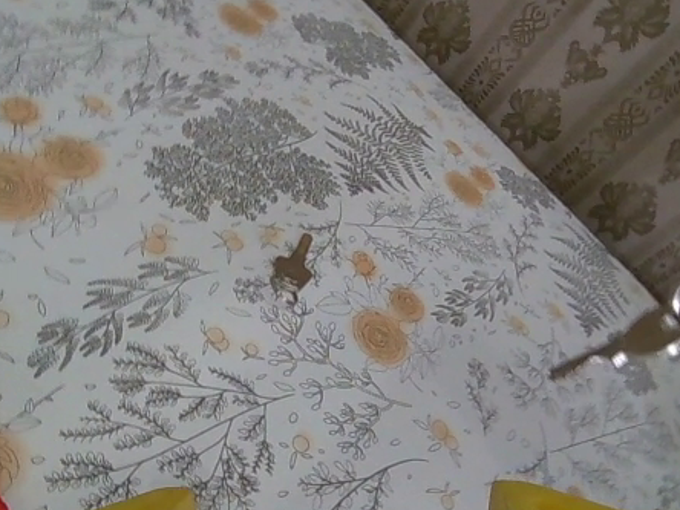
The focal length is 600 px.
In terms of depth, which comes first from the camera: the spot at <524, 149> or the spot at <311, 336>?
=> The spot at <311, 336> is the nearer one.
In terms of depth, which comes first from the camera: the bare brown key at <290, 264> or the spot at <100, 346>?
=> The spot at <100, 346> is the nearer one.
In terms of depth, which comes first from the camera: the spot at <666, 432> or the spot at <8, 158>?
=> The spot at <8, 158> is the nearer one.
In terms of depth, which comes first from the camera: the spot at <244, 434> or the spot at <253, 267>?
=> The spot at <244, 434> is the nearer one.
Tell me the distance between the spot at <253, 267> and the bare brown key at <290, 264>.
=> My estimate is 24 mm.
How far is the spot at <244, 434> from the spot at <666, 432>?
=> About 362 mm.
